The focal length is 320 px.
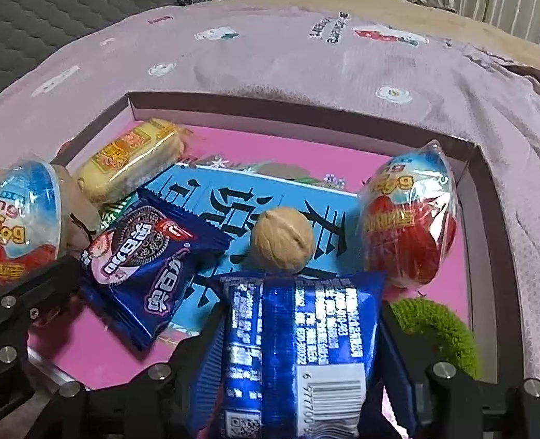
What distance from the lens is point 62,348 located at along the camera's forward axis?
0.136 meters

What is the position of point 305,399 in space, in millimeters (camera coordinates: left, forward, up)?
(-10, 86, -55)

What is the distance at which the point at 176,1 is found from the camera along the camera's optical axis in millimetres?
866

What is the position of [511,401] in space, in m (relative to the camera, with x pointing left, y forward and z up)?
(-0.061, 0.054, -0.048)

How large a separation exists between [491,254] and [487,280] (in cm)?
1.6

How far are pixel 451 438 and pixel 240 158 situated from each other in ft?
0.697

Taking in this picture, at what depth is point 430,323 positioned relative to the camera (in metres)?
0.122

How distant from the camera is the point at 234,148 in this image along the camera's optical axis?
0.780 feet

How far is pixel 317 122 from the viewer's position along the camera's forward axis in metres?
0.232

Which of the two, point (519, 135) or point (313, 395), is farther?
point (519, 135)

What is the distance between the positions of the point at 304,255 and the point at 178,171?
0.123 meters

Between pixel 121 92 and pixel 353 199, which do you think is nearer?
pixel 353 199

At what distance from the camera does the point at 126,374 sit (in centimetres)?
12.9

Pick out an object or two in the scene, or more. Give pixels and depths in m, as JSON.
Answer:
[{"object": "shiny blue foil cookie packet", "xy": [302, 352], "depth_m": 0.094}, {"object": "shallow rectangular tray", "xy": [297, 113], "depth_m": 0.233}, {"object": "blue printed card", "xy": [224, 197], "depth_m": 0.203}]

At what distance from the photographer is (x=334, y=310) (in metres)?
0.101

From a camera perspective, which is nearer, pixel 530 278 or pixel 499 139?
pixel 530 278

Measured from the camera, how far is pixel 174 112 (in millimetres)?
262

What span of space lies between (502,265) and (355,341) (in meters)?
0.105
